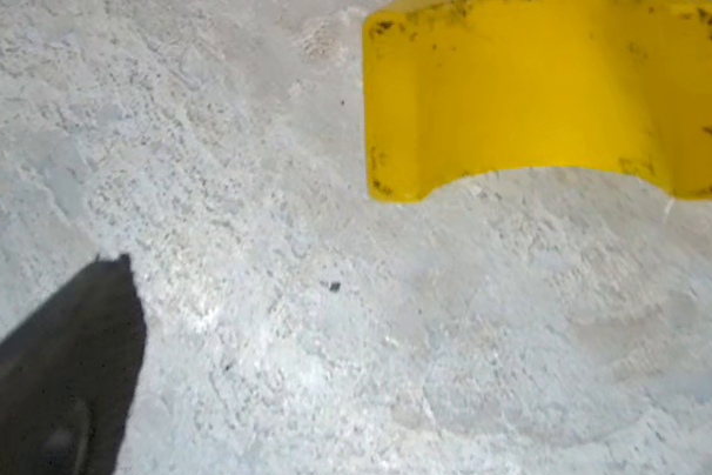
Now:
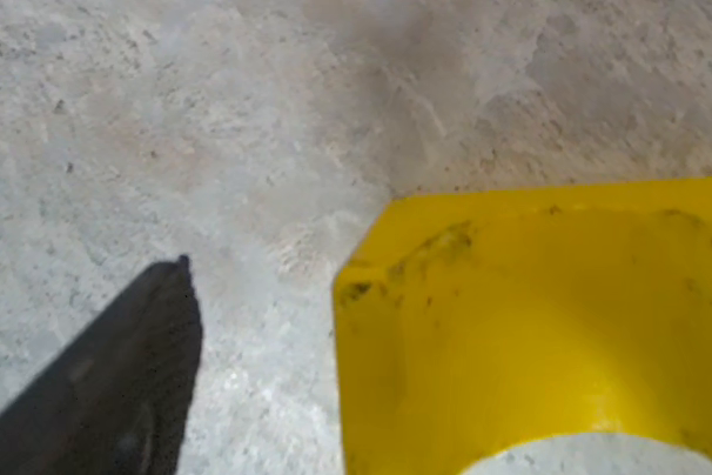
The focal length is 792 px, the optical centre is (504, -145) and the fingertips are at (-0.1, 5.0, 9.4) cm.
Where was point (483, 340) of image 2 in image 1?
[471, 87]
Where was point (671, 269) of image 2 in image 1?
[617, 38]
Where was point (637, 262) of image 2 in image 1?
[591, 35]
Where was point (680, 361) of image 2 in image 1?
[620, 106]
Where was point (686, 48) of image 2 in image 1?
out of view
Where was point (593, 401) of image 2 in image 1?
[551, 142]
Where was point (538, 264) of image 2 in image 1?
[514, 36]
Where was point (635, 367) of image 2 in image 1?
[584, 114]
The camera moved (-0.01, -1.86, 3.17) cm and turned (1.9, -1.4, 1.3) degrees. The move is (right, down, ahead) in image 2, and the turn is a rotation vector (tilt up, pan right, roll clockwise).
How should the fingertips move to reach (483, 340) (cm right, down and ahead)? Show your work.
Same point in image 1: (471, 87)
Lens distortion: small
With the camera's turn undone = (471, 87) rotated by (-1.9, 1.4, -1.3) degrees = (496, 116)
Disparity in y = 116 - 340 = -224 px
Pixels from centre = 116 - (-145) = 261 px
Depth = (focal length · move down - pixels from centre · move ahead) / disparity = (792 · (-1.86) - 261 · 3.17) / (-224) = (-1473.12 - 827.37) / (-224) = -2300.49 / (-224) = 10.3 cm
Right of the camera ≈ -0.3 cm
Down from the camera ≈ 5.9 cm
Offset = (right, down, depth) - fingertips = (-0.3, 5.9, 10.3) - (-0.1, 5.0, 9.4) = (-0.2, 0.9, 0.9) cm
If I closed now, would that point be between the fingertips? maybe
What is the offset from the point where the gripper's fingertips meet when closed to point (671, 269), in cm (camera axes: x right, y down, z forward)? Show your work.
Same point in image 1: (617, 38)
Lens distortion: small
With the camera's turn undone = (617, 38) rotated by (-1.9, 1.4, -1.3) degrees = (642, 64)
Disparity in y = 64 - 269 = -205 px
Pixels from centre = 64 - (-145) = 209 px
Depth = (focal length · move down - pixels from centre · move ahead) / disparity = (792 · (-1.86) - 209 · 3.17) / (-205) = (-1473.12 - 662.53) / (-205) = -2135.65 / (-205) = 10.4 cm
Right of the camera ≈ 2.2 cm
Down from the camera ≈ 5.1 cm
Offset = (right, down, depth) - fingertips = (2.2, 5.1, 10.4) - (-0.1, 5.0, 9.4) = (2.3, 0.1, 1.0) cm
If I closed now, would that point be between the fingertips? maybe
